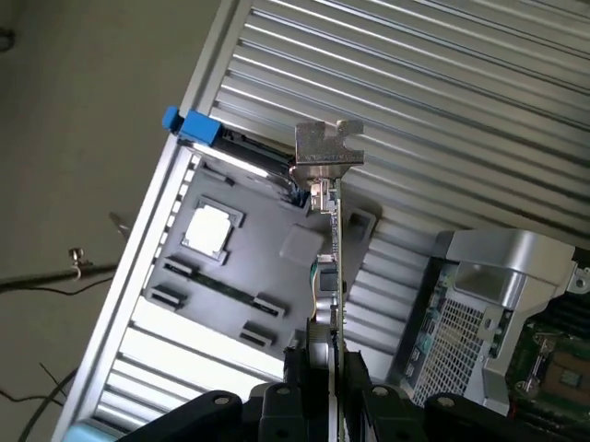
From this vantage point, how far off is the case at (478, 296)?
Its depth is about 11.7 inches.
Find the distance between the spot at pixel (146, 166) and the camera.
Around 51.1 inches.
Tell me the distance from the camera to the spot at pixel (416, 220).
Roughly 16.5 inches.
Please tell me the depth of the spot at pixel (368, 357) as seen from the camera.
16.3 inches, roughly.
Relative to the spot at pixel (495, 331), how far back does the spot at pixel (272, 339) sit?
About 6.0 inches further away.
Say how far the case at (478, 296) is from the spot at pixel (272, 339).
The distance is about 8.8 inches.
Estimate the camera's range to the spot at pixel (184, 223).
Maybe 16.4 inches.
